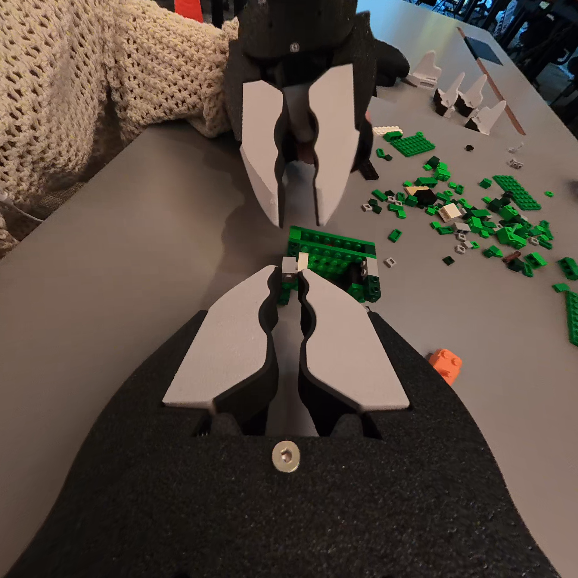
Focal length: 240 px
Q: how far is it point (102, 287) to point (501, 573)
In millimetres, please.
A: 203 millimetres
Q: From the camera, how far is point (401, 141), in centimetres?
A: 33.2 centimetres
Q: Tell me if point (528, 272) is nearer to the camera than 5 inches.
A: No
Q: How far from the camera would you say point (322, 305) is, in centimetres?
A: 9.8 centimetres
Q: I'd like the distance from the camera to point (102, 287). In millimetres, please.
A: 160 millimetres
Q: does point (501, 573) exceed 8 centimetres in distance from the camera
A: No
